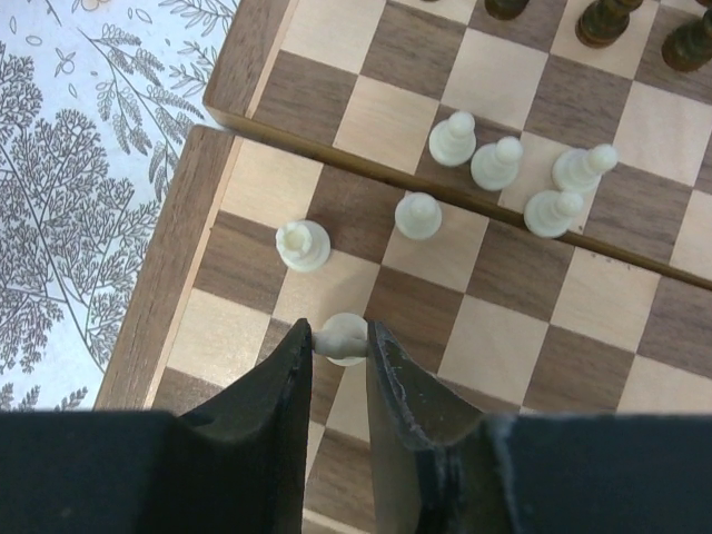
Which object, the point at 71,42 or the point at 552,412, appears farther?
the point at 71,42

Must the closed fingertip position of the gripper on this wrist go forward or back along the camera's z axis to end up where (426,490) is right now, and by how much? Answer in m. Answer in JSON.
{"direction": "back", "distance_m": 0.099}

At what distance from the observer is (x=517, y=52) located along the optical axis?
0.172 m

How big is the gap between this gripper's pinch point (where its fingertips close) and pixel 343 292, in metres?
0.023

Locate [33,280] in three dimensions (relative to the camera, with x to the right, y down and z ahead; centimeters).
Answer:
(-13.7, 0.6, 20.0)

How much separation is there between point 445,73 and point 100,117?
0.145m

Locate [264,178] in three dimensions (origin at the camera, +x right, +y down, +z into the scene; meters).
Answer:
(-0.033, -0.032, 0.172)

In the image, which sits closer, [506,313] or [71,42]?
[506,313]

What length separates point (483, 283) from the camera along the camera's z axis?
0.168 metres

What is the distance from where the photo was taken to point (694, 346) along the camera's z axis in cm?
16.4

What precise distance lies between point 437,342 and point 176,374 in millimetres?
94

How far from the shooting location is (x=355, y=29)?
17.5 centimetres

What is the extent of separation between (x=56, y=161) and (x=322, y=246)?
12.9 centimetres

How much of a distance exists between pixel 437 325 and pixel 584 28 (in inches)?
4.53

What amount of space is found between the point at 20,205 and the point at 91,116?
0.161 feet

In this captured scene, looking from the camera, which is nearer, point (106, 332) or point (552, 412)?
point (552, 412)

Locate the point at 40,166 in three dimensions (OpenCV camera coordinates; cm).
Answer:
(-13.6, -4.3, 20.3)

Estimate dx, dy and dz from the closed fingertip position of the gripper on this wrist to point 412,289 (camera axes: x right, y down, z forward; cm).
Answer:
(2.4, -1.2, 2.0)

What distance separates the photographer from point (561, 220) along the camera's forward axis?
0.525ft

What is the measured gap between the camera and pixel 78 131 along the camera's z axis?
7.99 inches

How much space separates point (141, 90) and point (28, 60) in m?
0.054

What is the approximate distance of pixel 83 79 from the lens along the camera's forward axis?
0.670ft

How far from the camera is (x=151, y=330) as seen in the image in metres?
0.171

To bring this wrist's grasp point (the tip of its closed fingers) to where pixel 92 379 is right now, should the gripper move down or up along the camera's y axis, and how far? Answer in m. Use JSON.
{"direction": "down", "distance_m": 0.027}

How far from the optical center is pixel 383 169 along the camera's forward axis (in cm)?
17.3
